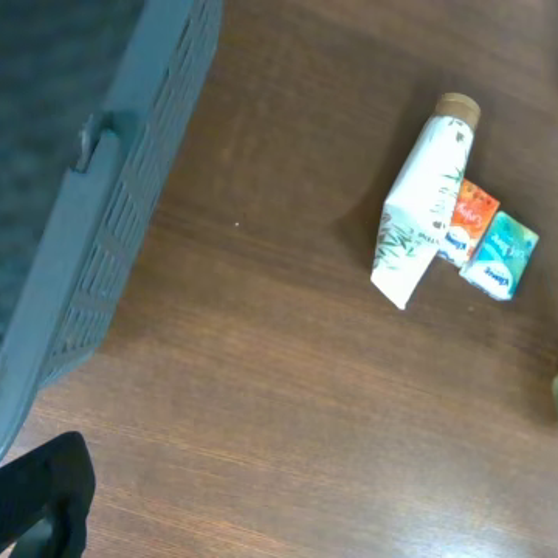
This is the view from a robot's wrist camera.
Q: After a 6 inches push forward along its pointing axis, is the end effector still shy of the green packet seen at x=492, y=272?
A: Yes.
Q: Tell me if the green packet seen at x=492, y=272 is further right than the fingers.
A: Yes.
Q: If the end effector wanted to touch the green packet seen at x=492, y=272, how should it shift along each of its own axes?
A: Right by 5.6 inches / down by 5.3 inches / forward by 14.6 inches.
